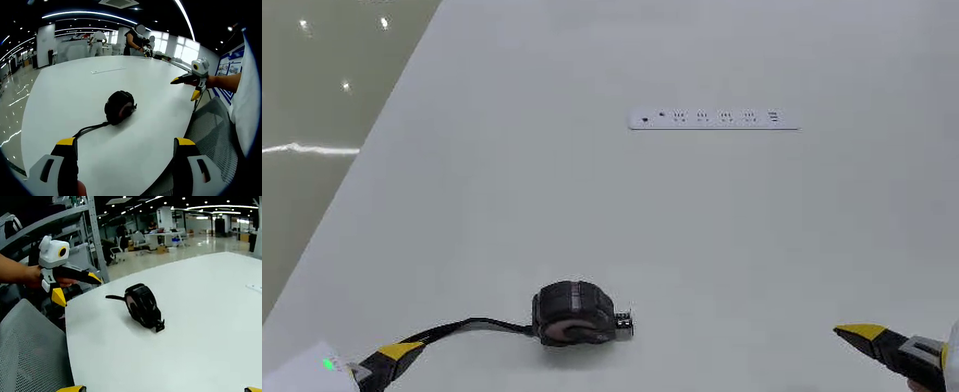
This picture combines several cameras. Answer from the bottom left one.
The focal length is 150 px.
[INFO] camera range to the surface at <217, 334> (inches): 9.1
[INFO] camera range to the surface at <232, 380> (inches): 5.7
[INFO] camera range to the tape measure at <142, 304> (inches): 12.1
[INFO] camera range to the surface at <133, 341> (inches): 10.9
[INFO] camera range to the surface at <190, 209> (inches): 208.1
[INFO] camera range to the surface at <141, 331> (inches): 11.9
